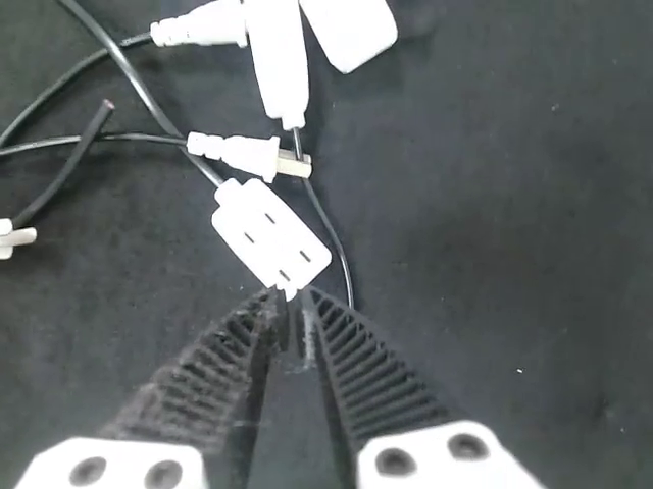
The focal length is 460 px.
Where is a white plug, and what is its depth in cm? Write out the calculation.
Location: (257, 224)
Opposite edges: (221, 185), (309, 281)
Apparent size = sqrt((309 - 221)**2 + (281 - 185)**2) = 130 px
Physical size ~ 5.8 cm
Distance from the camera = focal length * physical size / apparent size = 460 * 5.8 / 130 = 20.5 cm
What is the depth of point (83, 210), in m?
0.206
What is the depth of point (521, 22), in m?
0.224
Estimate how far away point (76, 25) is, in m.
0.203
